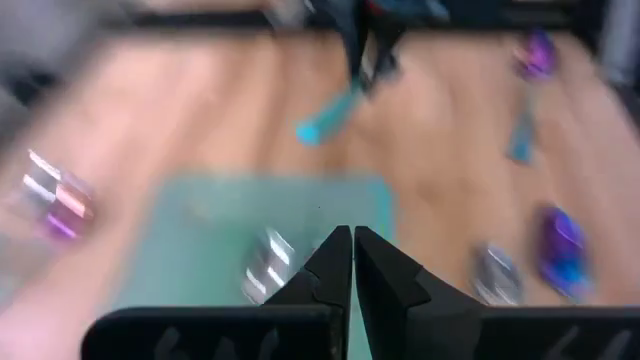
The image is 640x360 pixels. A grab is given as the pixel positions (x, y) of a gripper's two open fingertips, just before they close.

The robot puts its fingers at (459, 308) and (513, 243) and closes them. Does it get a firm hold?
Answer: Yes

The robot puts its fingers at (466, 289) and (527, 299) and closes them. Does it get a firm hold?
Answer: Yes

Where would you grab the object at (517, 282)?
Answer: [[459, 275], [528, 275]]

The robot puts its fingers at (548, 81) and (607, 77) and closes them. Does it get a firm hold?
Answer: No

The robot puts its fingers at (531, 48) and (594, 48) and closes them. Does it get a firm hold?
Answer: No

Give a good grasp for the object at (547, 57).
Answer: [[512, 63], [559, 60]]

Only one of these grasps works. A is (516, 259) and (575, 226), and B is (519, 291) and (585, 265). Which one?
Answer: A

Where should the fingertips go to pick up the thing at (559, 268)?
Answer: [[523, 266], [584, 239]]

